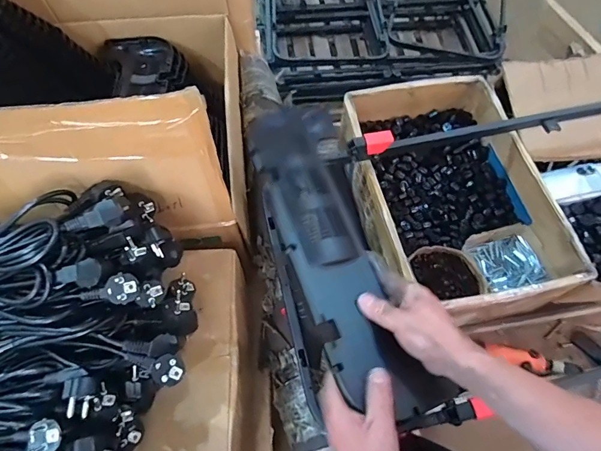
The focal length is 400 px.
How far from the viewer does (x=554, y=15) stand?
1.060 m

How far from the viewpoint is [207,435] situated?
0.530 metres

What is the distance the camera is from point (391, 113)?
39.26 inches

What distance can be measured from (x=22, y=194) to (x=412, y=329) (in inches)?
20.82

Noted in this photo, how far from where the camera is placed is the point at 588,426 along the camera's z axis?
0.389 metres

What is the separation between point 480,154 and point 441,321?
619mm

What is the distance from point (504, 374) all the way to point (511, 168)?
56.9 centimetres

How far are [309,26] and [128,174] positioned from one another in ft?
5.957

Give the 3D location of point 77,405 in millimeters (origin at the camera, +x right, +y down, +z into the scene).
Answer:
(-243, 197, 435)

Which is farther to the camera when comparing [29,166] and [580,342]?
[580,342]

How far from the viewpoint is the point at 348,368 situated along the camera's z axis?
0.466 meters

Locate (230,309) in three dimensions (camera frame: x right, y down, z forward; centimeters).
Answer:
(-10.6, 12.6, 60.0)

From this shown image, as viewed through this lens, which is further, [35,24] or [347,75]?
[347,75]

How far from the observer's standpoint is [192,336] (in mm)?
588

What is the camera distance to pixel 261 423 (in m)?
0.733

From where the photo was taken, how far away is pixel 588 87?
967mm

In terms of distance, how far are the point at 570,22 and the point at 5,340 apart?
1.349 metres

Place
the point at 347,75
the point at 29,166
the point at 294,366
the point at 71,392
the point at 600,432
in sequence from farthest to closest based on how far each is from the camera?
the point at 347,75 > the point at 294,366 > the point at 29,166 > the point at 71,392 > the point at 600,432

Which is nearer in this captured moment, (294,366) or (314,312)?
(314,312)

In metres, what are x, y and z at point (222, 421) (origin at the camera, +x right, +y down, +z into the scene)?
(-0.104, 0.261, 0.532)

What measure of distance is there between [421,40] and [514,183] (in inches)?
58.62

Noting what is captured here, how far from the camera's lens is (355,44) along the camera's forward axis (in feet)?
6.610

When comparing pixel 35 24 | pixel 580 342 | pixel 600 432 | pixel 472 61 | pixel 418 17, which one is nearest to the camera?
pixel 600 432
